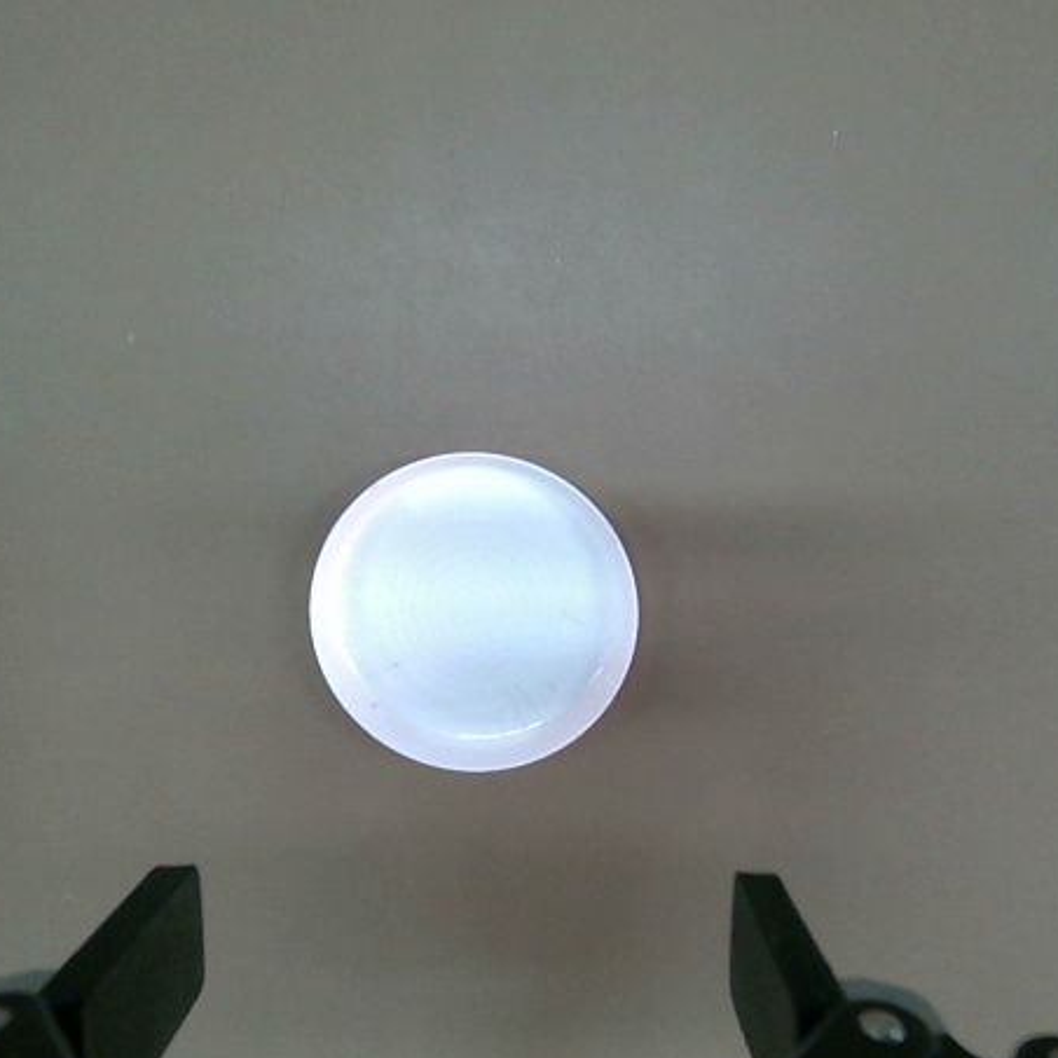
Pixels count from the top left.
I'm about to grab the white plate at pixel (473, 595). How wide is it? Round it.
Close to 0.19 metres.
